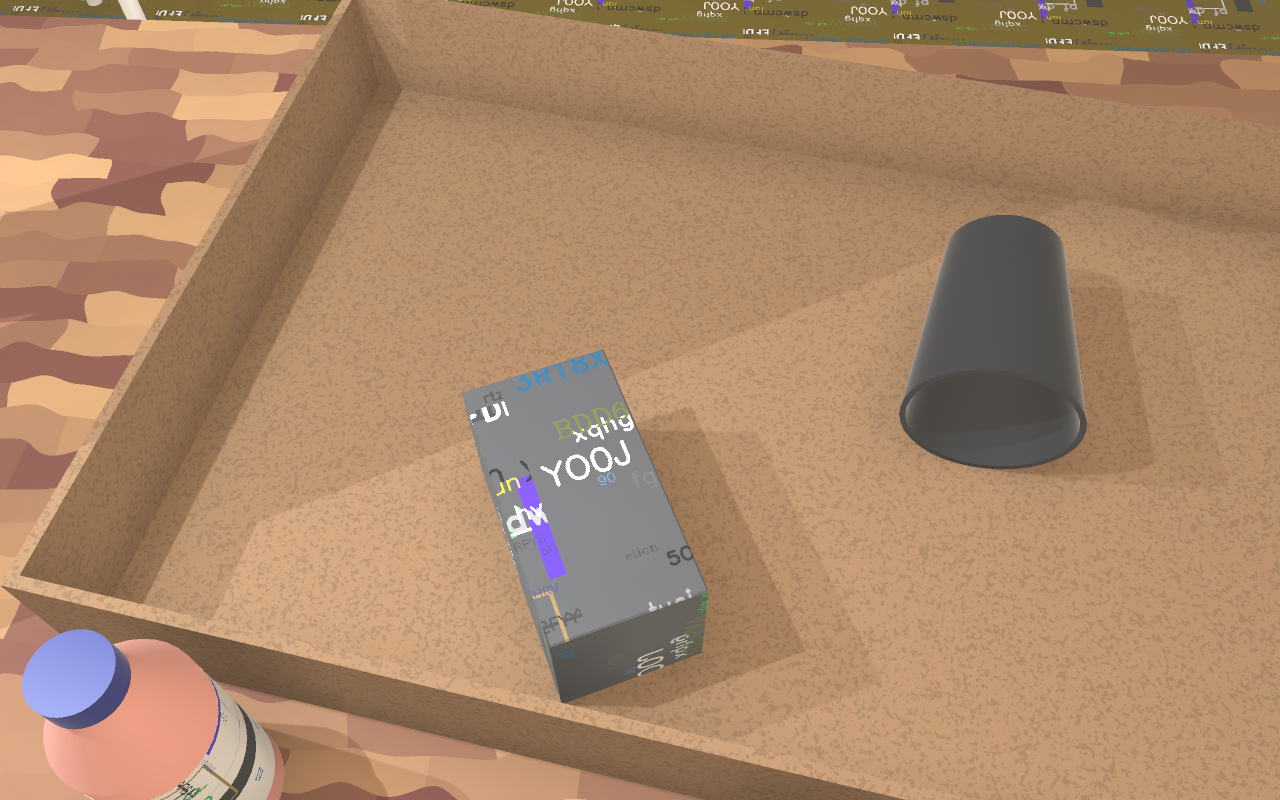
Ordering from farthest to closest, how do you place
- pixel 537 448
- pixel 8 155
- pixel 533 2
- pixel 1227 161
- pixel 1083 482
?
pixel 533 2, pixel 8 155, pixel 1227 161, pixel 1083 482, pixel 537 448

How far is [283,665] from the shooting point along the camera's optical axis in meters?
0.468

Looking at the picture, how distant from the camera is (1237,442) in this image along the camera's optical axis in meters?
0.582

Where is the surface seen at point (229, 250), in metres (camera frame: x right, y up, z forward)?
(-0.216, 0.079, 0.586)

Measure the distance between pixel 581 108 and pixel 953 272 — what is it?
0.271 meters

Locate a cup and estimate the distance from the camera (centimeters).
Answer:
(1004, 332), 51.9 centimeters

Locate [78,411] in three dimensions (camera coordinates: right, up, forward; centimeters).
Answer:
(-30.3, -0.6, 60.2)

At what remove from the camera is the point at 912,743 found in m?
0.500

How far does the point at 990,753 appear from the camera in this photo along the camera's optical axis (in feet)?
1.631

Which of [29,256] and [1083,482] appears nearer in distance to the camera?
[1083,482]

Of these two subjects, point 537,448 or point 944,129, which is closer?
point 537,448

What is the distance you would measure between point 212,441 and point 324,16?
69.63 inches

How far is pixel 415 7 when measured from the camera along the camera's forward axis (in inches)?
26.36

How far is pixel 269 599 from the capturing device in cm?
53.9

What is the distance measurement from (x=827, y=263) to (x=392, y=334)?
25.3cm

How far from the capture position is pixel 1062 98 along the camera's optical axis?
2.027 feet

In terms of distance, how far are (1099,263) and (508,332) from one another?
1.128ft

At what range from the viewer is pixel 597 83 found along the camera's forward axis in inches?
27.00

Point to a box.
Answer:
(587, 525)
